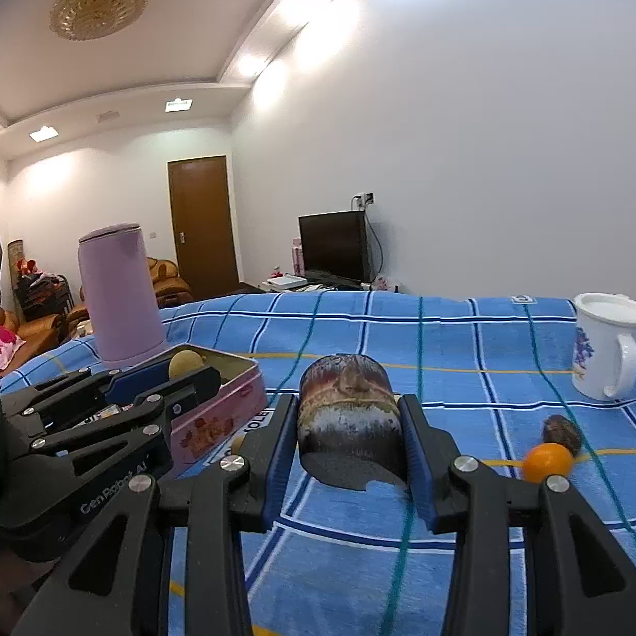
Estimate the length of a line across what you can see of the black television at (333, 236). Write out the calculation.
Physical span ≈ 43.0 cm
Opposite edges: (331, 213), (338, 276)
Span in pixels = √((338 - 331)² + (276 - 213)²) = 63 px
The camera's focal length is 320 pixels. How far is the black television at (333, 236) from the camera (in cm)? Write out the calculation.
Depth = focal length × physical span / span in pixels = 320 × 43.0 / 63 = 218.4 cm
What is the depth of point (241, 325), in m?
0.477
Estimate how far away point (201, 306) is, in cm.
54.0
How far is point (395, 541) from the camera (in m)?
0.156
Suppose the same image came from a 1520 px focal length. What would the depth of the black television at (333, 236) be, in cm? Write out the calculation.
Depth = focal length × physical span / span in pixels = 1520 × 43.0 / 63 = 1037.5 cm
